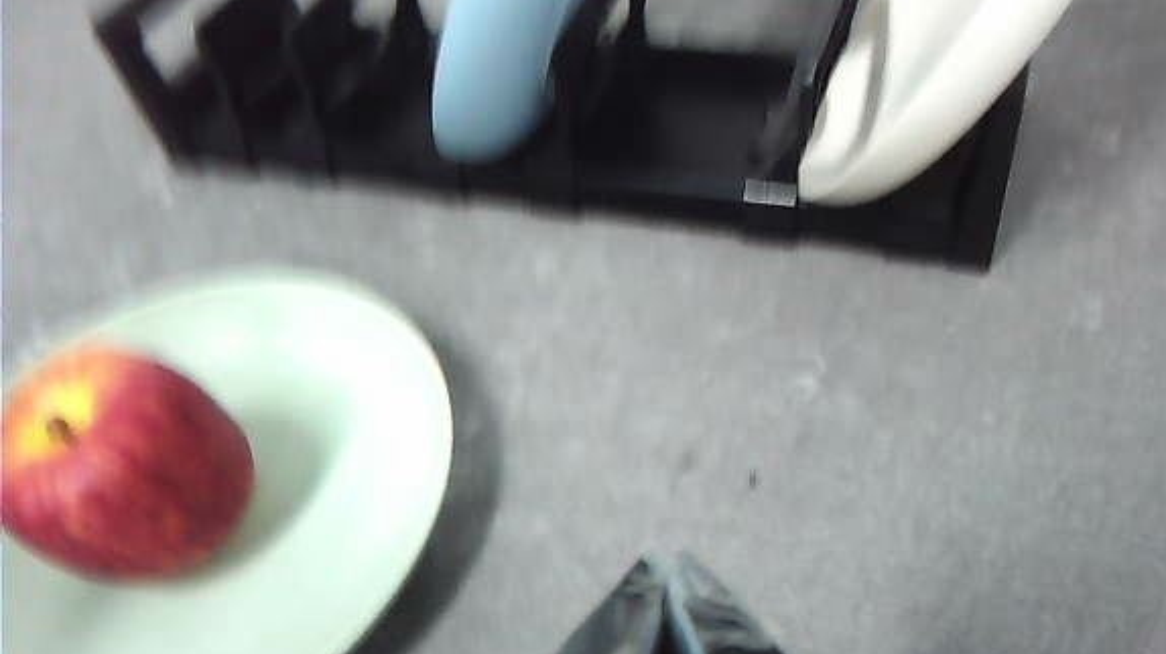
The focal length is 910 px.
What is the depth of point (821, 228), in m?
0.39
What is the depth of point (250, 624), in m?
0.31
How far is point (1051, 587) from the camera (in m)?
0.28
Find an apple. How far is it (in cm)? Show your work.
Position in the image: (128, 466)
Opposite edges: (71, 565), (169, 368)
Span in the image = √((169 - 71)² + (565 - 368)²) = 220 px
Physical span ≈ 6.5 cm
Distance = focal length · physical span / span in the image = 910 · 6.5 / 220 = 26.9 cm
